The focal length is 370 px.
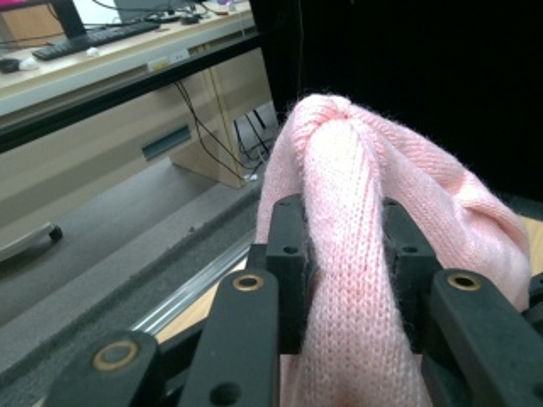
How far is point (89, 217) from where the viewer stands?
1.764 m

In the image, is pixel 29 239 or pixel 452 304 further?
pixel 29 239

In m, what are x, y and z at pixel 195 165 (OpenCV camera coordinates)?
(-0.378, -0.194, 1.891)

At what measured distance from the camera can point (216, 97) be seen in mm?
1527

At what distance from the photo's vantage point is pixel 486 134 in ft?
3.752

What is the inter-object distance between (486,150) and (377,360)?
1.316 meters

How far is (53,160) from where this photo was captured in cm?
117.4

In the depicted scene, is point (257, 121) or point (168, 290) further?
point (257, 121)

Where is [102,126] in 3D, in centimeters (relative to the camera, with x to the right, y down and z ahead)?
(-55.4, -25.5, 124.6)

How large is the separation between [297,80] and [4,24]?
1249 millimetres

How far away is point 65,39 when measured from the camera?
139.8 cm

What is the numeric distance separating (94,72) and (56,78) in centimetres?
10.5

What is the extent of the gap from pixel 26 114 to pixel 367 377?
4.026 ft

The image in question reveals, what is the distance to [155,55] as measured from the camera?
126.5 centimetres

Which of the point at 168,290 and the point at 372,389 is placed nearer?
the point at 372,389

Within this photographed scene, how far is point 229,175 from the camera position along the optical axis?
1.750 m

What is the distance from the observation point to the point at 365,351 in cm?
7.2
